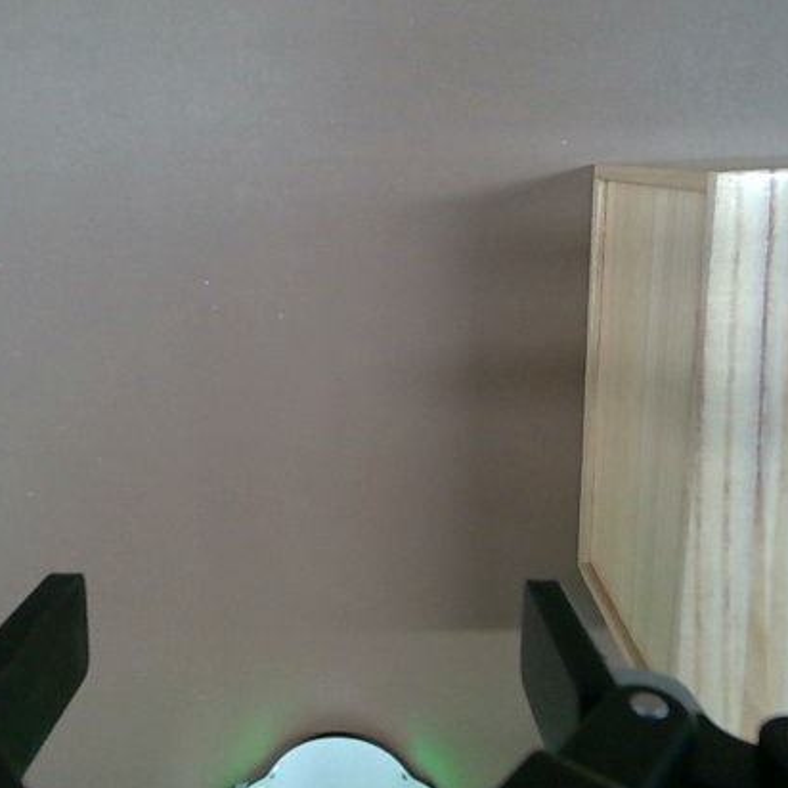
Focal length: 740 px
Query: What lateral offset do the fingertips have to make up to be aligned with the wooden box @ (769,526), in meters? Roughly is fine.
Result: 0.24 meters to the right or so.
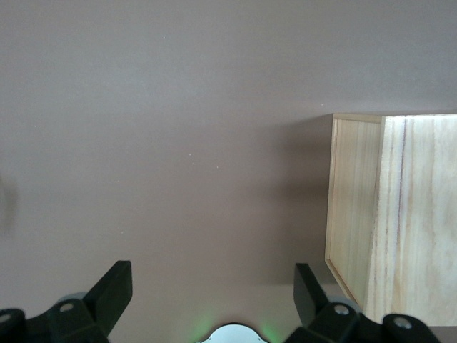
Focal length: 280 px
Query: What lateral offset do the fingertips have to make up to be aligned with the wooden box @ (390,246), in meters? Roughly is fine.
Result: 0.26 meters to the right or so.
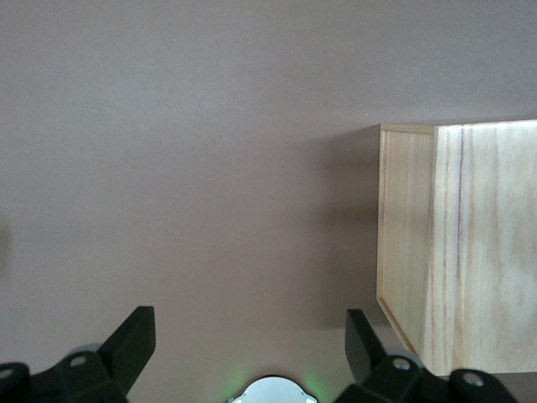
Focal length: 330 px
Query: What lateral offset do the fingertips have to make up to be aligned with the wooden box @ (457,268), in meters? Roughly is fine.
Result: 0.25 meters to the right or so.
